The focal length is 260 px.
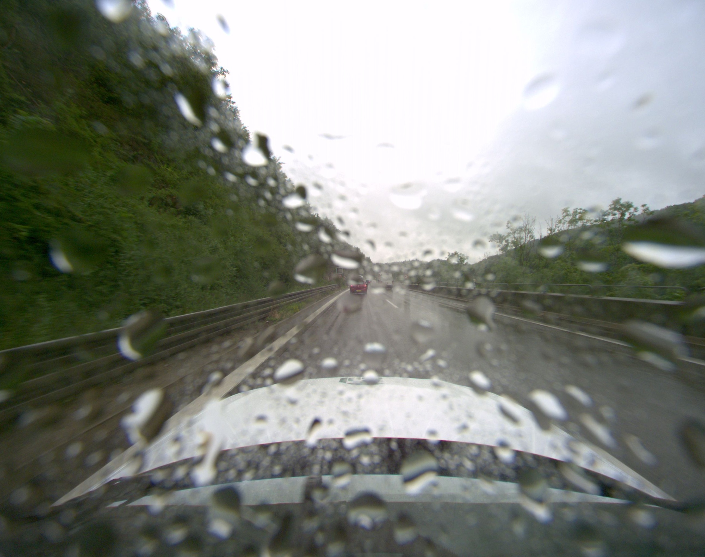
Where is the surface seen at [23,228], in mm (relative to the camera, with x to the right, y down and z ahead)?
(-5484, -779, 4331)

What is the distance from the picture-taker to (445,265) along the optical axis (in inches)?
1731

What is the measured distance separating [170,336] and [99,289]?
2498 millimetres

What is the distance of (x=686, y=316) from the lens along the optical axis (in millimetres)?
6135

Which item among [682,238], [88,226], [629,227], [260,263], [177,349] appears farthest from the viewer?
[629,227]

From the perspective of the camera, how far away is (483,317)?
17203mm

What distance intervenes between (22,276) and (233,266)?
599cm

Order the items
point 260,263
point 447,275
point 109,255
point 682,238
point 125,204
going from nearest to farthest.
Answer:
point 109,255
point 125,204
point 260,263
point 682,238
point 447,275

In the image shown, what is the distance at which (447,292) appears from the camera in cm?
2326

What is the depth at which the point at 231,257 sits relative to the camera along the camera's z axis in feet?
35.1

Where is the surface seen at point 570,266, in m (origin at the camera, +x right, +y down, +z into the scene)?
(15.61, -0.79, 19.31)

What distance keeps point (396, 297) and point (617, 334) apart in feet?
135

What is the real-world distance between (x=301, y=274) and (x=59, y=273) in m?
21.6

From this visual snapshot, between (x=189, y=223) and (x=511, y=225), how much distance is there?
33116 mm

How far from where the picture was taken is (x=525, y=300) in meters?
11.9

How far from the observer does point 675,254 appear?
54.7 ft

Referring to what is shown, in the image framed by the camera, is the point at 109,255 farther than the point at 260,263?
No

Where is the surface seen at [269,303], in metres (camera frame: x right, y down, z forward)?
(-3.21, 0.96, 9.69)

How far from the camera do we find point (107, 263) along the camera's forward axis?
5.88m

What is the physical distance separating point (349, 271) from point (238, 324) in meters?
39.9

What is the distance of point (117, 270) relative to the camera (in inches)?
237

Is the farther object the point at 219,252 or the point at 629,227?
the point at 629,227

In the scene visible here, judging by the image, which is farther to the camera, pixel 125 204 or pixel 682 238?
pixel 682 238
